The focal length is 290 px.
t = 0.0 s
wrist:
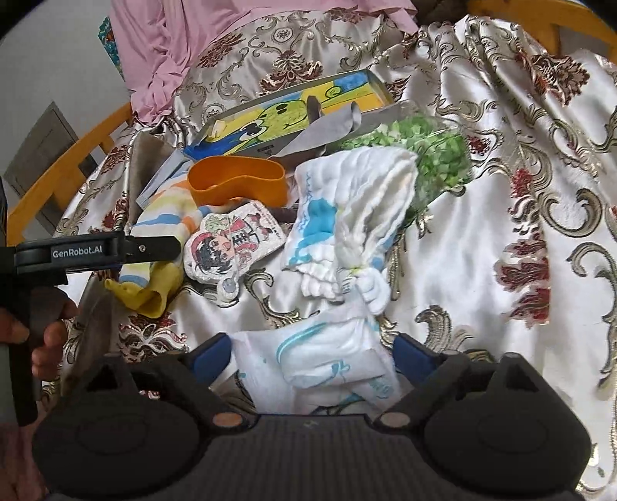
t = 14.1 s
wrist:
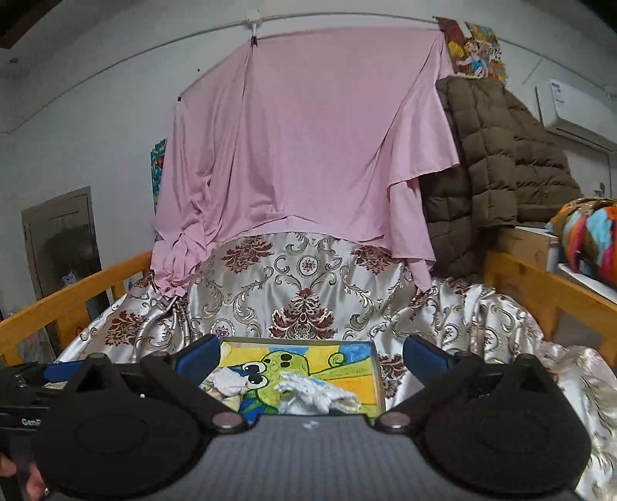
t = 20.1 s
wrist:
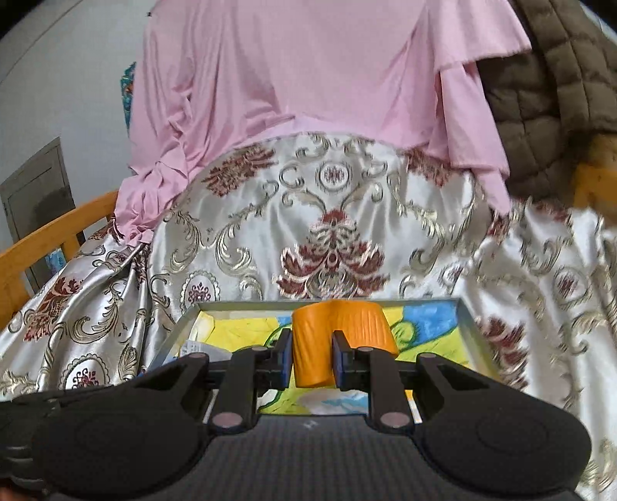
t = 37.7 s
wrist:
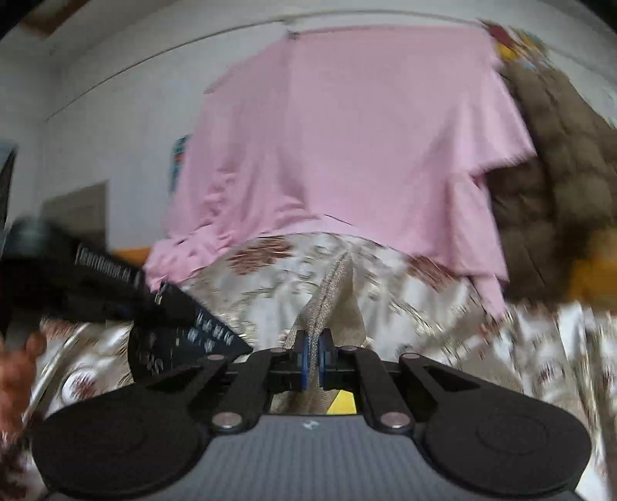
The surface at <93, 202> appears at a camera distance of 119.8 centimeters.
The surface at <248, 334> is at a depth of 44.9 centimeters.
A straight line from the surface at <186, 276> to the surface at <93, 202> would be 105.1 centimeters long.
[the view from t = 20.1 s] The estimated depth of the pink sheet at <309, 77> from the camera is 68.4 centimeters.
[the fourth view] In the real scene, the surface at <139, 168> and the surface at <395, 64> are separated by 120.6 centimeters, point to point.
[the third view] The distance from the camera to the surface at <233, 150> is 59.2 centimeters.
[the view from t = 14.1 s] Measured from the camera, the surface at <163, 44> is 99.7 centimeters away.
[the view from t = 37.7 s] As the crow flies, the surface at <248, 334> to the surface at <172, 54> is 148.7 centimeters.
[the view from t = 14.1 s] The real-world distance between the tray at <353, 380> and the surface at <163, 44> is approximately 169.4 centimeters.
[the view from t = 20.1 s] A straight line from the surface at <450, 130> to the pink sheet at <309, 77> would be 43.8 centimeters long.
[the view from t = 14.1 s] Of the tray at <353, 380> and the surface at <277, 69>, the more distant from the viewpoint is the surface at <277, 69>.
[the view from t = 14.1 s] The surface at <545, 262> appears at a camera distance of 47.9 centimeters.
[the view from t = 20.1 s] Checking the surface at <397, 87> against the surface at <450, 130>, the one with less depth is the surface at <450, 130>.
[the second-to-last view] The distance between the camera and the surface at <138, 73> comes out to 68.8 centimeters.
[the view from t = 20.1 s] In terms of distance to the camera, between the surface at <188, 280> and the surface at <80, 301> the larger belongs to the surface at <188, 280>.
